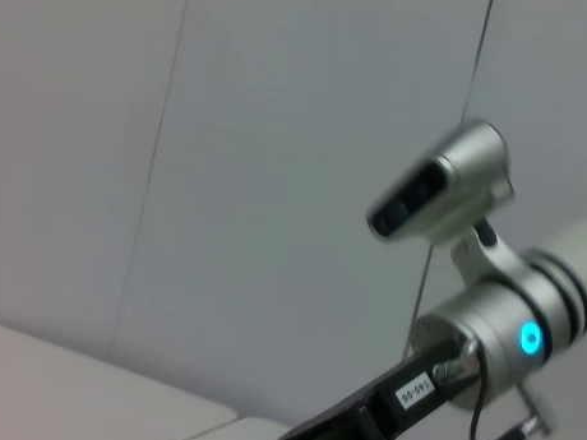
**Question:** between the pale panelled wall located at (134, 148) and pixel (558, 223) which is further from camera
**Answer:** The pale panelled wall located at (134, 148).

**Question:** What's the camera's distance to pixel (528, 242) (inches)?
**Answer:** Approx. 33.4 in.

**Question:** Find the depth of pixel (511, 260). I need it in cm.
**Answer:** Approx. 52.0 cm.

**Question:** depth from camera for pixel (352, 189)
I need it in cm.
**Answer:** Approx. 92.2 cm.

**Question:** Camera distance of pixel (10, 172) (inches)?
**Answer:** Approx. 42.8 in.

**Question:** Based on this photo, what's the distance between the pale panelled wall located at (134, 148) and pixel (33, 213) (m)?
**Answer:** Approx. 0.179 m.

